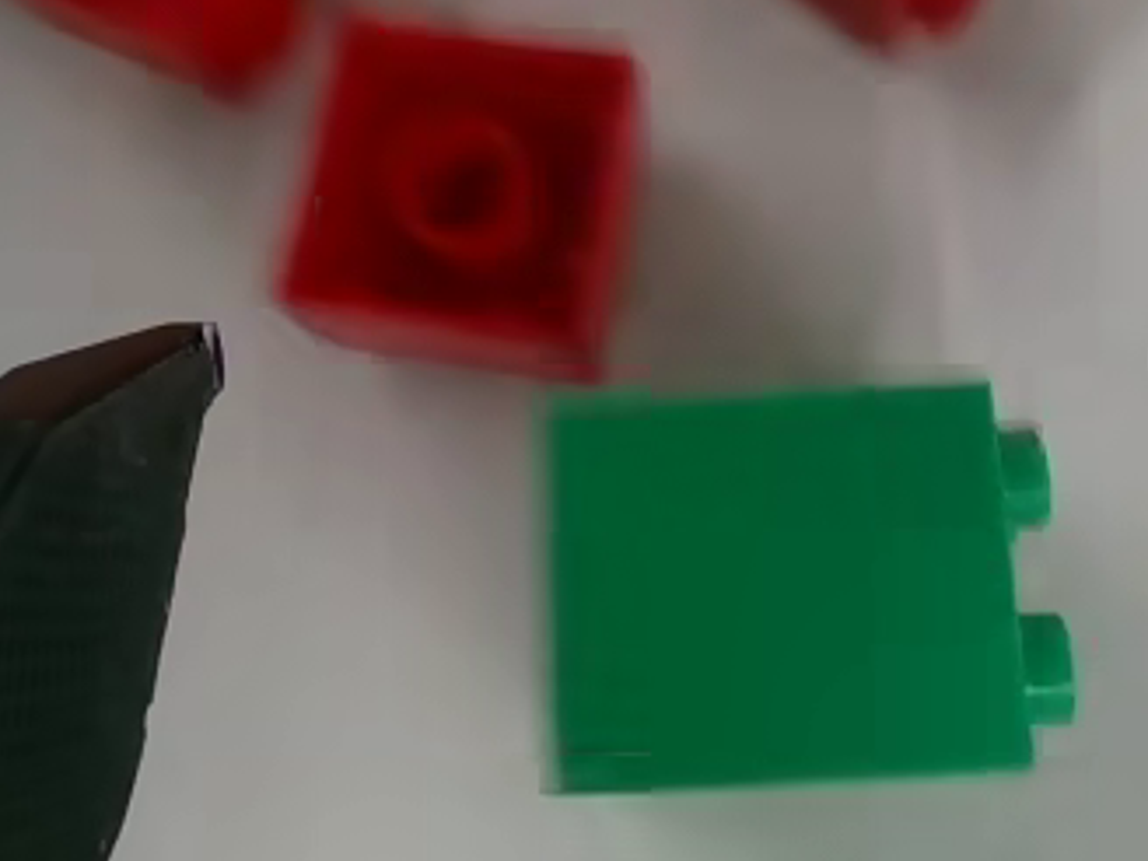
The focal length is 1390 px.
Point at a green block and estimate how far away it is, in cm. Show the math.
Pixel: (778, 568)
Opposite edges: (552, 594), (1014, 578)
Apparent span = √((1014 − 552)² + (594 − 578)²) = 462 px
Physical span ≈ 3.6 cm
Distance from the camera = focal length × physical span ÷ apparent span = 1390 × 3.6 ÷ 462 = 10.8 cm
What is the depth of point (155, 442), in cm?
9.0
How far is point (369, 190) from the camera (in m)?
0.134
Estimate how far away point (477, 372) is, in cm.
14.7
